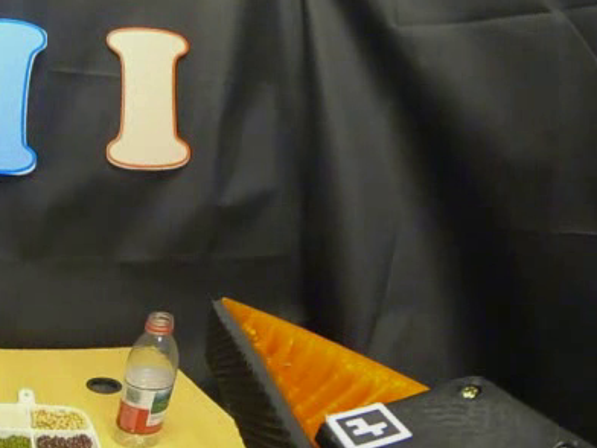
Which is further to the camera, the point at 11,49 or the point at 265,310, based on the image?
the point at 265,310

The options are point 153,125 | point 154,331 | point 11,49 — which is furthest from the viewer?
point 153,125

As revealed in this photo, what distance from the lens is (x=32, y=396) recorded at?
54.5cm

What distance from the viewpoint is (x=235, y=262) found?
0.966 meters

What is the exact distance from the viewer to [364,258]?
3.086 ft

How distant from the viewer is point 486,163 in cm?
81.7

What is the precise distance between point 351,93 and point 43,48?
2.008ft

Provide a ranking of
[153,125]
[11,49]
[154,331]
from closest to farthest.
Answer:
1. [154,331]
2. [11,49]
3. [153,125]

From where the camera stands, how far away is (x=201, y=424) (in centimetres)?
60.5

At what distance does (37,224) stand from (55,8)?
0.432 metres

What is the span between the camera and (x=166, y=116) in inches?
33.11

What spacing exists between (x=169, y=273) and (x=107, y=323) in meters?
0.154

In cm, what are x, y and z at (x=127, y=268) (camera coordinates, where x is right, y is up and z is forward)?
(-29.2, -9.5, 82.1)

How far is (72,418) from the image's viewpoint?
0.521 m

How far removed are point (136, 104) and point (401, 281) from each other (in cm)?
61.8

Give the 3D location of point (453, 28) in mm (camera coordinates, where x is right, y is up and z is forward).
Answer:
(326, 374, 840)

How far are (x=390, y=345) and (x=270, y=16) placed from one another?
806mm

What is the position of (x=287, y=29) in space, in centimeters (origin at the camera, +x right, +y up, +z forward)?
(-0.3, 47.2, 100.7)

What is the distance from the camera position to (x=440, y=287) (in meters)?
0.875

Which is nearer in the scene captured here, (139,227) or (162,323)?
(162,323)

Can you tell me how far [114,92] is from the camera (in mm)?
769

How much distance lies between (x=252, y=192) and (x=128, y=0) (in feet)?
1.593

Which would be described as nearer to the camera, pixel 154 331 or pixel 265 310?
pixel 154 331
